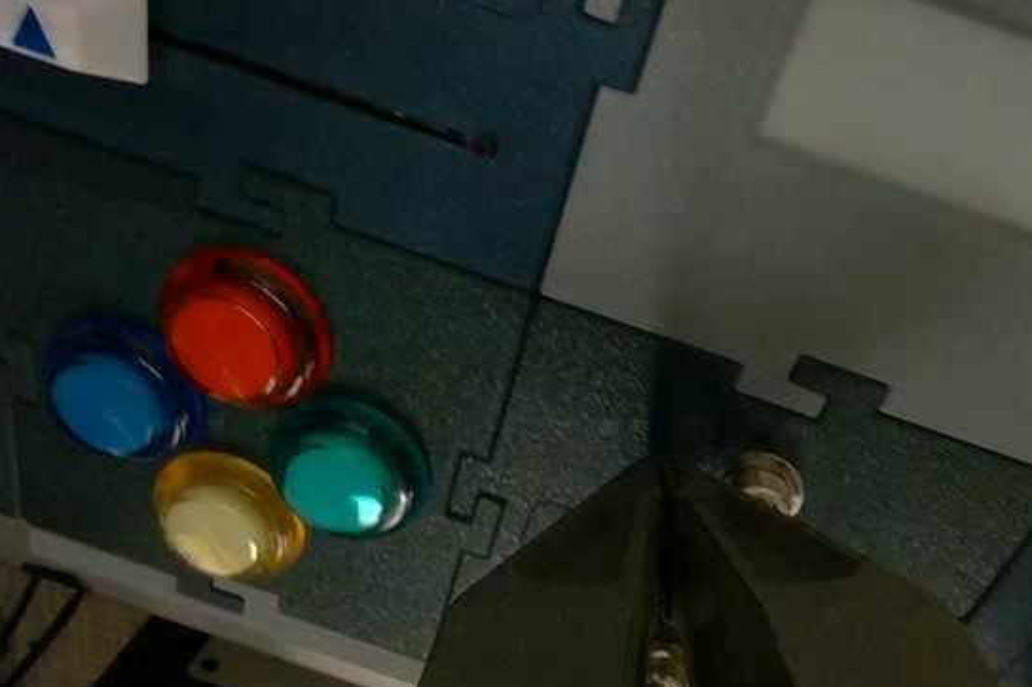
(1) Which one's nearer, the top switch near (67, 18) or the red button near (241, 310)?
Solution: The top switch.
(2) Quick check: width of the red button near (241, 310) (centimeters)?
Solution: 2.8 cm.
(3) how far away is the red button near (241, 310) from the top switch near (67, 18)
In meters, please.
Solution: 0.050 m.
